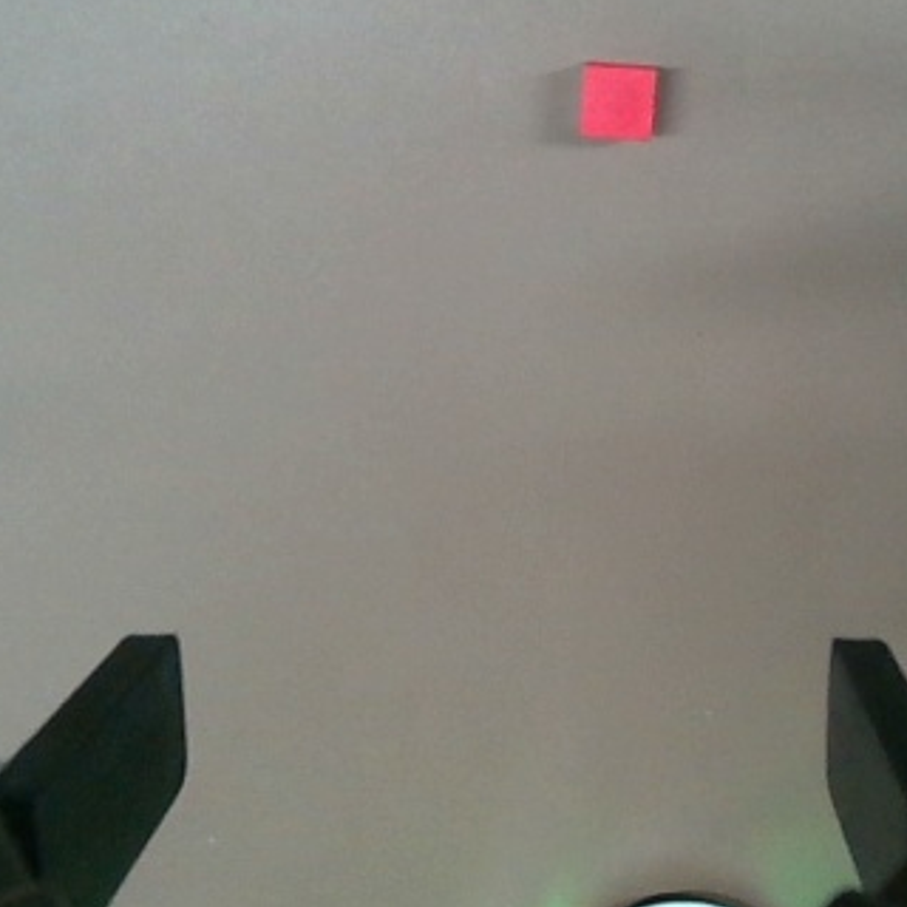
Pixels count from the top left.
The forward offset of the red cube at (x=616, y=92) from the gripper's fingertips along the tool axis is 387 mm.
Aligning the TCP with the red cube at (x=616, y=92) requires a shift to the right.
